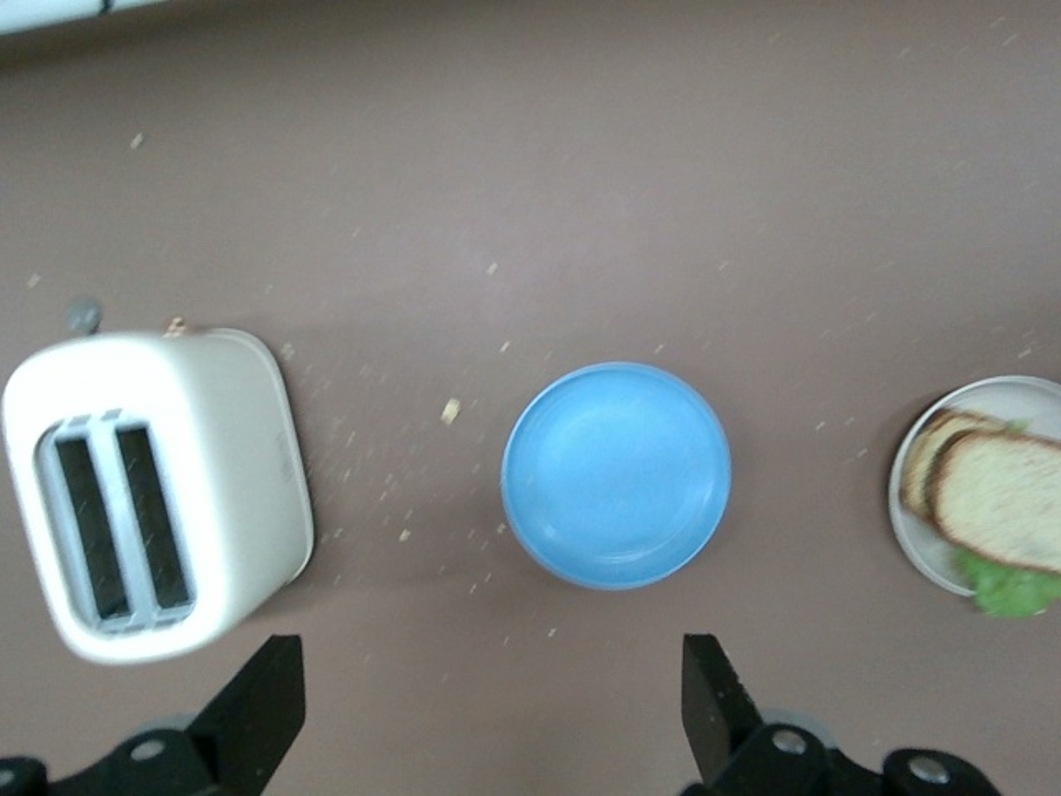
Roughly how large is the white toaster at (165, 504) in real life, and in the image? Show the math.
Actual size ≈ 21.3 cm
Edges: (124, 334), (200, 644)
Size in pixels = sqrt((200 - 124)^2 + (644 - 334)^2) = 319 px
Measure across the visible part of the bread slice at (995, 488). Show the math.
Actual size ≈ 10.6 cm
Edges: (995, 433), (995, 559)
Size in pixels = 559 - 433 = 126 px
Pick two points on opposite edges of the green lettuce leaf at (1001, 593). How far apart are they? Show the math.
Actual size ≈ 4.5 cm
Edges: (996, 616), (1009, 568)
Size in pixels = sqrt((1009 - 996)^2 + (616 - 568)^2) = 50 px
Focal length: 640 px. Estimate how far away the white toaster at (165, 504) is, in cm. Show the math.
Depth = focal length * actual size / size in pixels = 640 * 21.3 / 319 = 42.7 cm
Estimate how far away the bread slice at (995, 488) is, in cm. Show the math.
Depth = focal length * actual size / size in pixels = 640 * 10.6 / 126 = 53.8 cm
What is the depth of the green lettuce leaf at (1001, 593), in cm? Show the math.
Depth = focal length * actual size / size in pixels = 640 * 4.5 / 50 = 57.6 cm
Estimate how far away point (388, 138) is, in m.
0.558
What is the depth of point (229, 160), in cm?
56.0
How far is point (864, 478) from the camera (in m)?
0.585
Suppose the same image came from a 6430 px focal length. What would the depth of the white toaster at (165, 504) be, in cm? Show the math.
Depth = focal length * actual size / size in pixels = 6430 * 21.3 / 319 = 429.3 cm
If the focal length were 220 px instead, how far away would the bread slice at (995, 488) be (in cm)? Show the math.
Depth = focal length * actual size / size in pixels = 220 * 10.6 / 126 = 18.5 cm
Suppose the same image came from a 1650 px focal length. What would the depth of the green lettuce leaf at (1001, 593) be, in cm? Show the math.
Depth = focal length * actual size / size in pixels = 1650 * 4.5 / 50 = 148.5 cm
